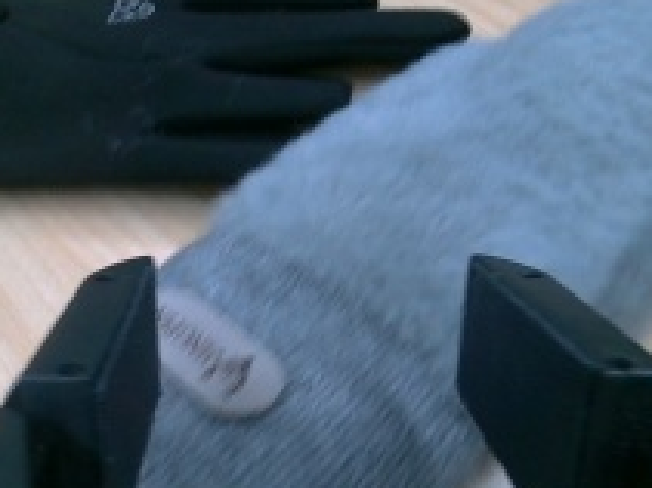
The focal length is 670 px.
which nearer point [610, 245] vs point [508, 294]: Point [508, 294]
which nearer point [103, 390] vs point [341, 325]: Point [103, 390]
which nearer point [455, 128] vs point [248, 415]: Point [248, 415]
